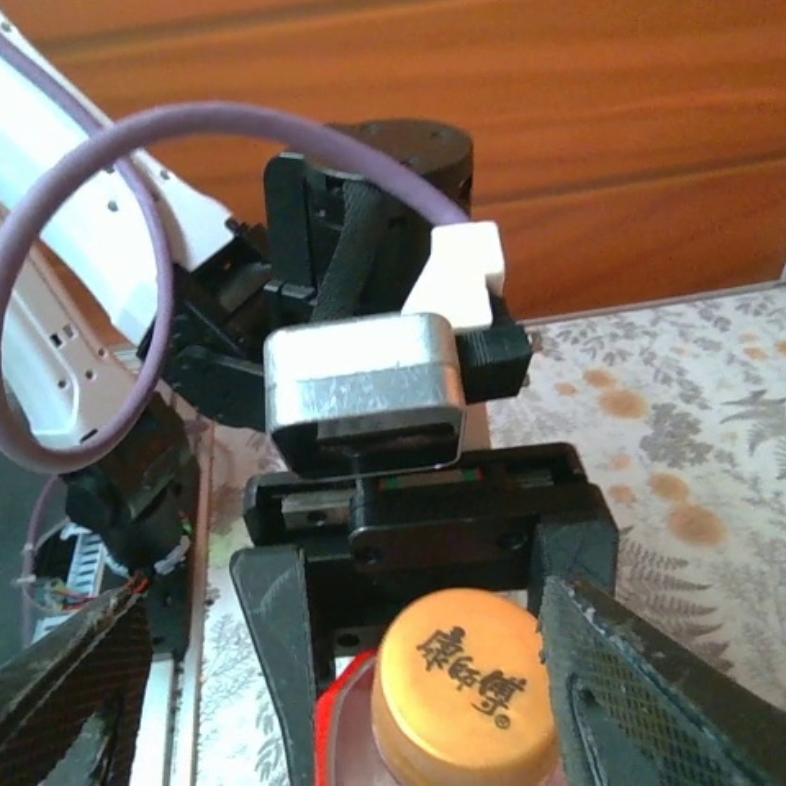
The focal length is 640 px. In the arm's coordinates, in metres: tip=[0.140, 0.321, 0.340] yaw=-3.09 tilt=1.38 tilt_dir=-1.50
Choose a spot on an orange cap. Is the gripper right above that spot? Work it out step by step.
Orange cap: at (459, 696)
Where the gripper would land: (366, 766)
Offset right in the picture ≈ 0.016 m
Offset up in the picture ≈ -0.009 m, ignoring height (the point only appears above the landing spot because of the viewpoint)
Picture right, in the arm's axes = (cos(yaw), sin(yaw)) = (cos(-3.09), sin(-3.09)) = (-0.999, -0.052)
Picture up, in the arm's axes = (-sin(yaw), cos(yaw)) = (0.052, -0.999)
Move = offset right * picture right + offset up * picture up = 0.016 * (-0.999, -0.052) + (-0.009) * (0.052, -0.999) = (-0.016, 0.008) m
Goal = tip + move = (0.140, 0.321) + (-0.016, 0.008) = (0.124, 0.329) m
Length of the move = sqrt((-0.016)^2 + 0.008^2) = 0.018 m
Lined up (within 0.02 m)? 0.018 < 0.02, so yes
